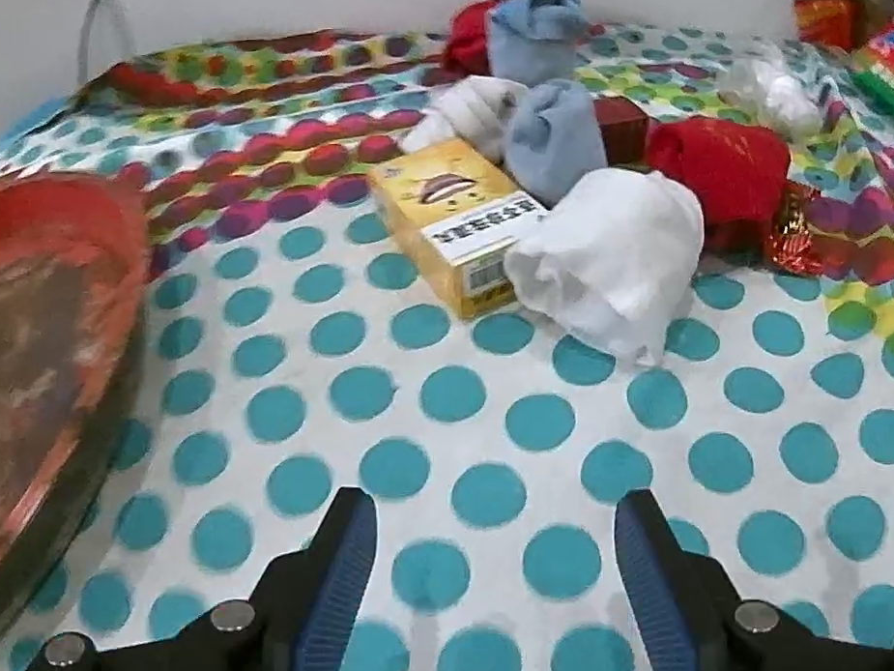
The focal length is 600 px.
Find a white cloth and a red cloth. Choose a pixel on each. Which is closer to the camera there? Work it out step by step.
White cloth: at (608, 265), depth ≈ 20.1 cm
Red cloth: at (468, 29), depth ≈ 35.0 cm
Depths: 20.1 < 35.0
Closer: white cloth
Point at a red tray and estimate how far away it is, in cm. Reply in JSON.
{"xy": [28, 291], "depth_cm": 26.7}
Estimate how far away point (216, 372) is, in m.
0.23
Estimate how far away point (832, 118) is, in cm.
33.5
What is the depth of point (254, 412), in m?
0.21
